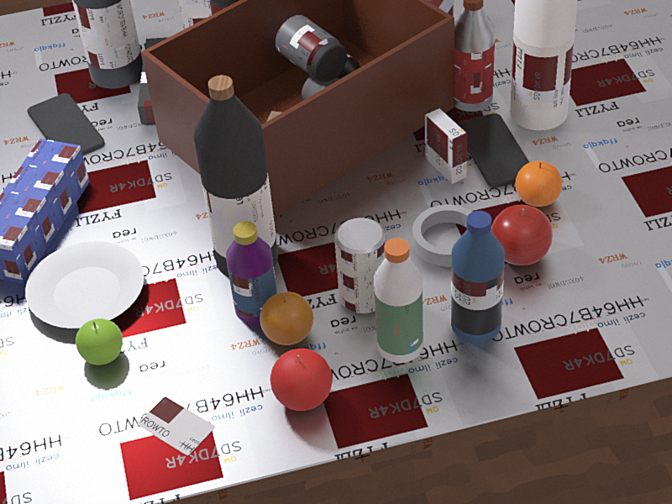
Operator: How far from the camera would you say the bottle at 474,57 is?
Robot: The bottle at 474,57 sits 197cm from the camera.
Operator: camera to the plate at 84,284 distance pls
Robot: Seen from the camera, the plate at 84,284 lies at a depth of 183cm.
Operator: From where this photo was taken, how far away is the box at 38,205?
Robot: The distance between the camera and the box at 38,205 comes out to 184cm.
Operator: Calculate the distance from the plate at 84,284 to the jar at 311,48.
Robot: The distance from the plate at 84,284 to the jar at 311,48 is 49cm.
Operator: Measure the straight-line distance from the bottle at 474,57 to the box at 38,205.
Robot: The actual distance between the bottle at 474,57 and the box at 38,205 is close to 67cm.
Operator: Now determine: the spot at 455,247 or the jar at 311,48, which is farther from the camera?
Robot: In this photo, of the spot at 455,247 and the jar at 311,48, the more distant one is the jar at 311,48.
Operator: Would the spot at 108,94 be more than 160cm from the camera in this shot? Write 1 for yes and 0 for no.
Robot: 1
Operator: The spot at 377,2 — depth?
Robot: From the lens, the spot at 377,2 is about 206cm away.
